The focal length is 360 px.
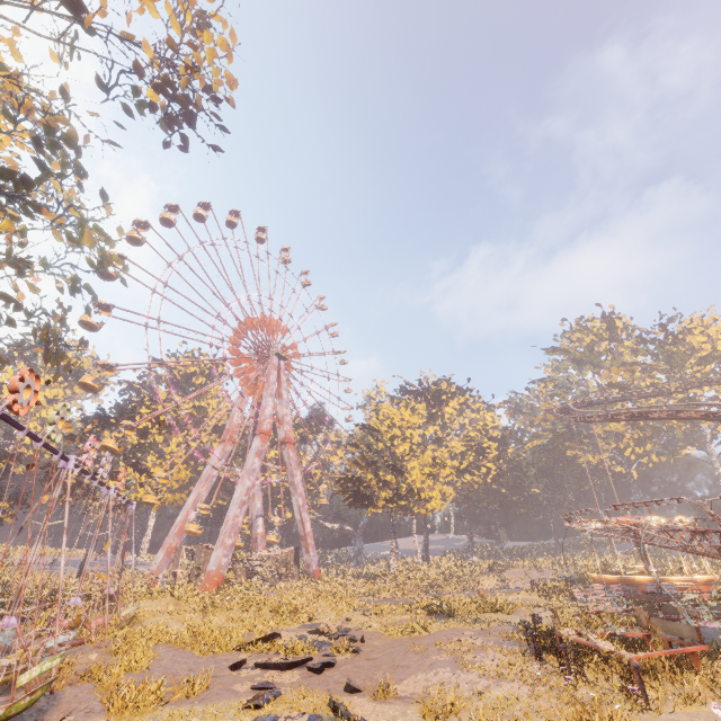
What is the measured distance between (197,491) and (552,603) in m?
34.1

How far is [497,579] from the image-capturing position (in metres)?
41.8

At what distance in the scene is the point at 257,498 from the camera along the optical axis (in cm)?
4603

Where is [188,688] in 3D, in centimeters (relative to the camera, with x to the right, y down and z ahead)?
(-440, 841, 923)

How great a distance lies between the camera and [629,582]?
25547mm

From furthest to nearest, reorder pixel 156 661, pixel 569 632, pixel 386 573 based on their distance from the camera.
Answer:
pixel 386 573 > pixel 156 661 > pixel 569 632

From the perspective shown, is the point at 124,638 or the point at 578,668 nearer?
the point at 578,668

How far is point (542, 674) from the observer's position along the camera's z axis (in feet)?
29.5

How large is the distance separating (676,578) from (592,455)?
2284 inches

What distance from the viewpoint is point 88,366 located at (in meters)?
70.7

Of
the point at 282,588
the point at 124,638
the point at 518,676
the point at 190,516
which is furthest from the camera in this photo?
the point at 190,516

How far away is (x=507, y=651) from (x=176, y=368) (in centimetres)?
6815

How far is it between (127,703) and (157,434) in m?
39.2

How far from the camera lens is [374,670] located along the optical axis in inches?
440

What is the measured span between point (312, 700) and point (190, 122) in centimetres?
2432

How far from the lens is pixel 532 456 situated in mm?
72312

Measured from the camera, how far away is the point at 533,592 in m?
28.1

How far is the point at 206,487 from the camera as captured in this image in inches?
1496

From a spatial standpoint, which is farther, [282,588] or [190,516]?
[190,516]

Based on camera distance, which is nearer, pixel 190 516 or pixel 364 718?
pixel 364 718

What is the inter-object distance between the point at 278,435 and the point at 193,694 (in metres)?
37.8

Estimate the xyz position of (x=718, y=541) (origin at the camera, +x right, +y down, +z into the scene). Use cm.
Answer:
(5438, 2749, 5481)

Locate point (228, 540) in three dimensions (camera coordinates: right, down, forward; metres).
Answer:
(-11.91, 16.17, 32.44)
